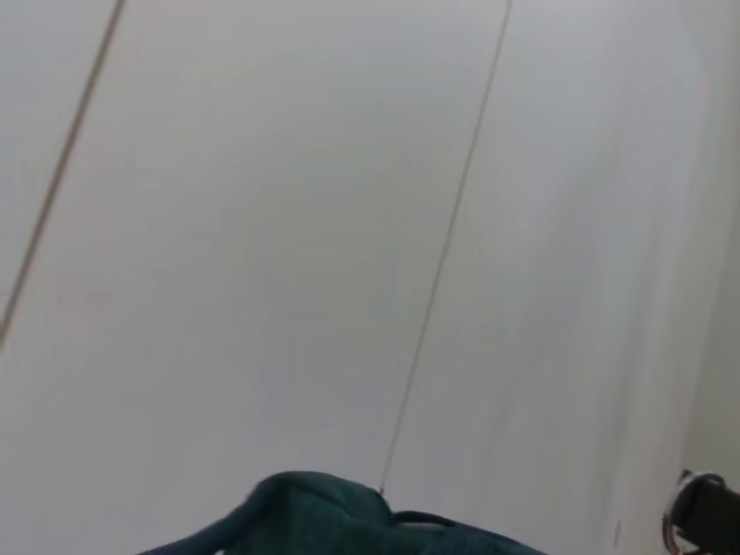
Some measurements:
Prompt: delta depth the spot at 428,29 vs the spot at 58,367?
Response: 21.8 cm

Prompt: the spot at 169,533 or the spot at 604,348 nearer to camera
Response: the spot at 169,533

Prompt: what is distance of the spot at 27,36 to the camera
Response: 34.7 cm

